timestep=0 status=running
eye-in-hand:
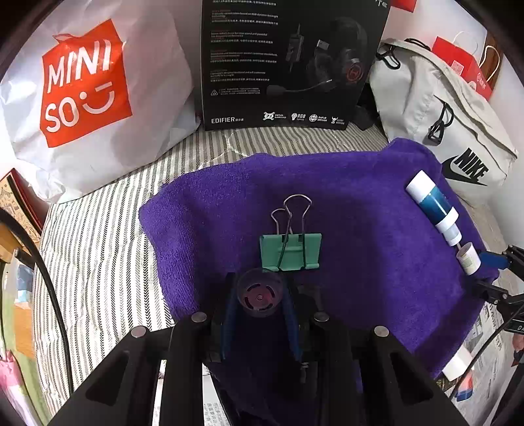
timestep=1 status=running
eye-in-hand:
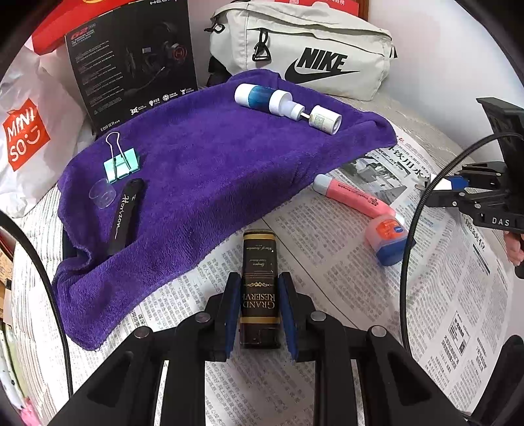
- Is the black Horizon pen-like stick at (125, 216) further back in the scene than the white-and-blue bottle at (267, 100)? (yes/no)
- No
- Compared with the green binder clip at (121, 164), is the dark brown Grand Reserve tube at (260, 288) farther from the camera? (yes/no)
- No
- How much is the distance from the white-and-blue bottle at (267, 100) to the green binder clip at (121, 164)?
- Approx. 0.191 m
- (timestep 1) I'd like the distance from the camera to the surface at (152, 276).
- Approx. 0.115 m
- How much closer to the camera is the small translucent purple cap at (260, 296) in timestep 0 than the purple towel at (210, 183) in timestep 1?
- 0.053 m
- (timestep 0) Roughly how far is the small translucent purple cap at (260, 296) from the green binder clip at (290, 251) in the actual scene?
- Approx. 0.038 m
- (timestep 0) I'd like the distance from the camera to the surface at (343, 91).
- Approx. 0.203 m
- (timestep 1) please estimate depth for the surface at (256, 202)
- Approx. 0.139 m
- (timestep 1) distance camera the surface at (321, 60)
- Approx. 0.245 m
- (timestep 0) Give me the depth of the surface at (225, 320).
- Approx. 0.079 m
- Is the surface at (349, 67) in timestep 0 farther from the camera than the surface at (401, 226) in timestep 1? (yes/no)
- Yes
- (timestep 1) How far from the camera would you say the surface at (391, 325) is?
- Approx. 0.101 m
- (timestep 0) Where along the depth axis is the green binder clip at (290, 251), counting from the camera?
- Approx. 0.135 m
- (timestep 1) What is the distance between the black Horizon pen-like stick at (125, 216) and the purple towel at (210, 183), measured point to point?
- Approx. 0.079 m
